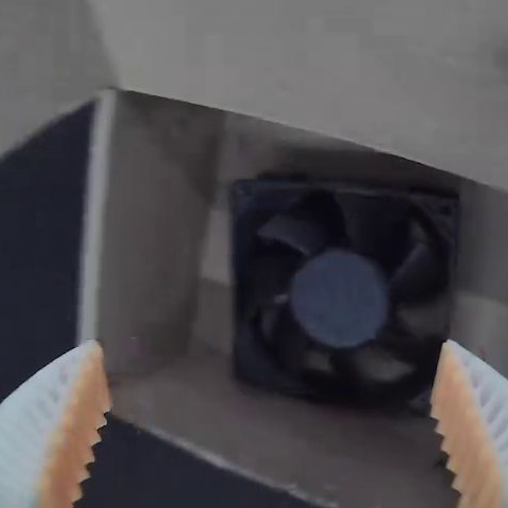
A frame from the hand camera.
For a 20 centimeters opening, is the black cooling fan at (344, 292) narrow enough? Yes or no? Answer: yes
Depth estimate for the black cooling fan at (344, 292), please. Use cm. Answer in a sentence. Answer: The z-distance from the camera to the black cooling fan at (344, 292) is 23.9 centimeters.
